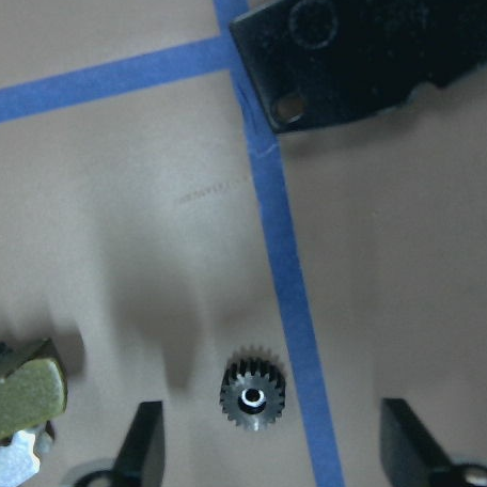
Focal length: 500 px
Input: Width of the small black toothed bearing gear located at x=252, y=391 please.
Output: 2.1cm
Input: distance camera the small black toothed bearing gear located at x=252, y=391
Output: 16.5cm
